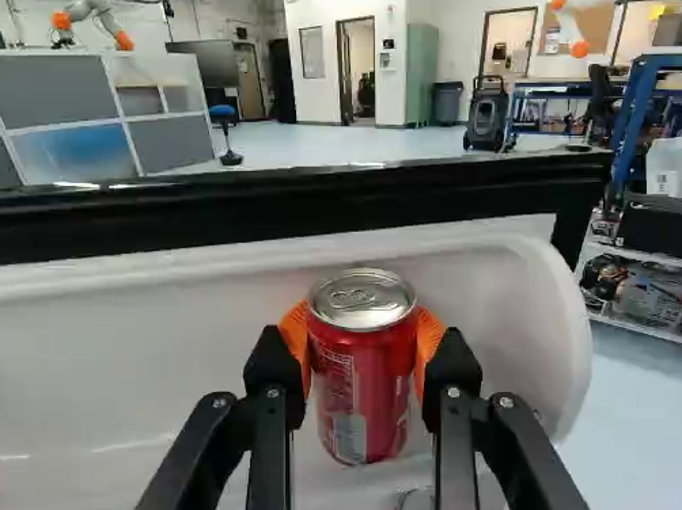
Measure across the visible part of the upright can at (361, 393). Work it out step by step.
Actual span ~ 10.4 cm
Opposite edges: (361, 269), (361, 463)
Span in the image = 463 - 269 = 194 px
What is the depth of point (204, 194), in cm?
15.6
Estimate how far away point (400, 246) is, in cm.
17.5
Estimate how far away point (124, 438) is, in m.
0.21
